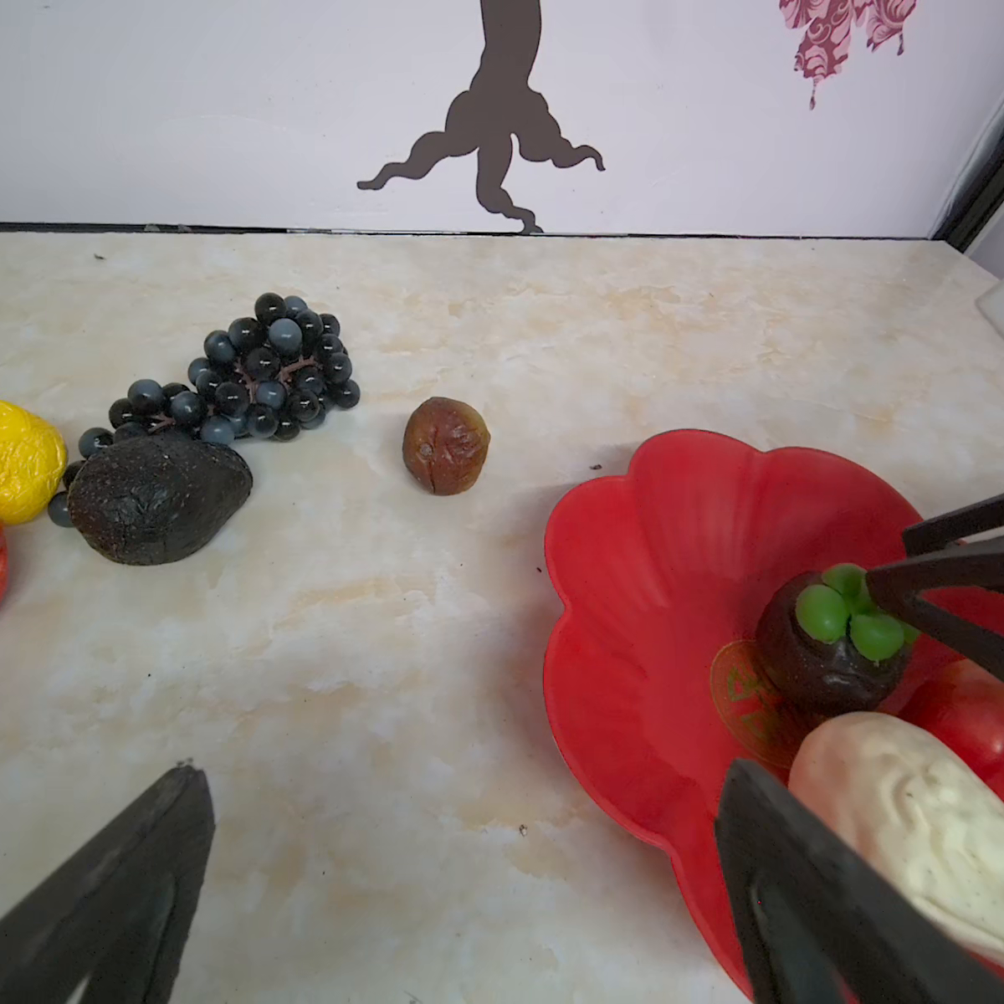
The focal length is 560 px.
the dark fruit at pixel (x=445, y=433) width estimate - 5 cm
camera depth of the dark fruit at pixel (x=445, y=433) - 31 cm
